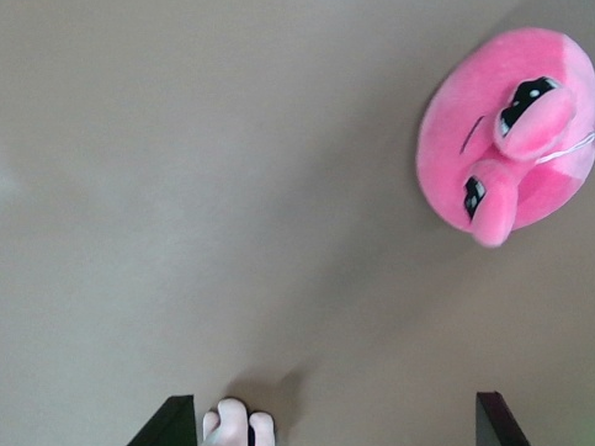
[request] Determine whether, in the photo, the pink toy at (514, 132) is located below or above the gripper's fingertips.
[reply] Above
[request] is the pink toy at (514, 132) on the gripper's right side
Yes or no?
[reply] Yes
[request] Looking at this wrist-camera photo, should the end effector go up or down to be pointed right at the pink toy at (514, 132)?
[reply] up
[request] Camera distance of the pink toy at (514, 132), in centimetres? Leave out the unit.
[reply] 32.5
